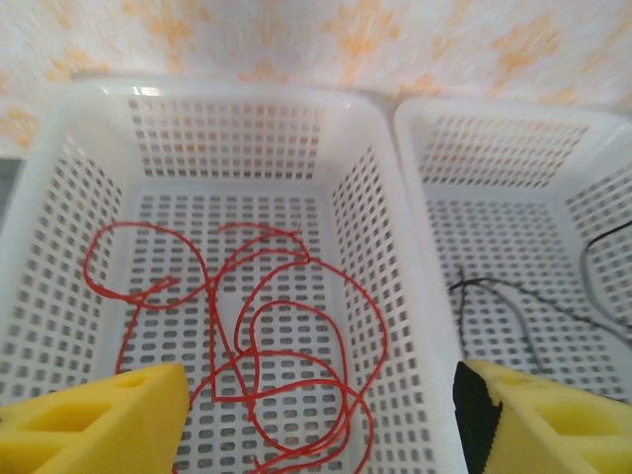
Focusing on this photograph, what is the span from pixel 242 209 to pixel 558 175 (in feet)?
1.15

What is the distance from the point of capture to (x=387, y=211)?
0.29 metres

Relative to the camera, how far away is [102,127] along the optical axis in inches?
12.42

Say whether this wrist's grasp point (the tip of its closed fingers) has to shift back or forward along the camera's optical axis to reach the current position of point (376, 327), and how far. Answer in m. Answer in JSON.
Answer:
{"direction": "forward", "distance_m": 0.196}

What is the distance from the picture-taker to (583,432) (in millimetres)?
69

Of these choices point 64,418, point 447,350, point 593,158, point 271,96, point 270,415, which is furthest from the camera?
point 593,158

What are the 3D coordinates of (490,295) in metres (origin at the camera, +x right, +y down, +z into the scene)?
(0.174, 0.056, 0.376)

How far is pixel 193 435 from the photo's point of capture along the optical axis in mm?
283

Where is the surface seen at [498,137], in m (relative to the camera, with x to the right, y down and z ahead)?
(0.187, -0.100, 0.386)

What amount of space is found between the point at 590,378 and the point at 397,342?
22.0 centimetres

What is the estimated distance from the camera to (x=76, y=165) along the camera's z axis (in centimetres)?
29.3

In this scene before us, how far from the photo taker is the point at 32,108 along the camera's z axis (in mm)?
335

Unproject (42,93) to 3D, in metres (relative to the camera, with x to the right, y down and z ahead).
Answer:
(-0.225, -0.122, 0.323)

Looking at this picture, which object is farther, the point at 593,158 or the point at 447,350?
the point at 593,158

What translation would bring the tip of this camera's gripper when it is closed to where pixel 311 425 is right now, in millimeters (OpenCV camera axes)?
(-1, 112, 209)

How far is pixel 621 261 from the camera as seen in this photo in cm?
37.6

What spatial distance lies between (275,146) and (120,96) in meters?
0.14

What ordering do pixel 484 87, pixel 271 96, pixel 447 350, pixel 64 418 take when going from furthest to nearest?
pixel 484 87 → pixel 271 96 → pixel 447 350 → pixel 64 418

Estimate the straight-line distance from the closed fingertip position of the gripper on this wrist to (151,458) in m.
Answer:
0.04

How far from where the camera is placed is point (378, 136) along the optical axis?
0.32 metres

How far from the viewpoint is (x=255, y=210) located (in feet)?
1.26

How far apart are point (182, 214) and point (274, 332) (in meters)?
0.14

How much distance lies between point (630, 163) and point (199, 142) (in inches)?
16.41

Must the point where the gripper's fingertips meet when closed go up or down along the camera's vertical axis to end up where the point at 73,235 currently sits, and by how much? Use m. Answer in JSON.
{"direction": "up", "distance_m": 0.036}

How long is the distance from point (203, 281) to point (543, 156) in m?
0.37

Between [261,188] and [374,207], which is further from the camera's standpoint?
[261,188]

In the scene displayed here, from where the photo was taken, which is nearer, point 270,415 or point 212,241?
point 270,415
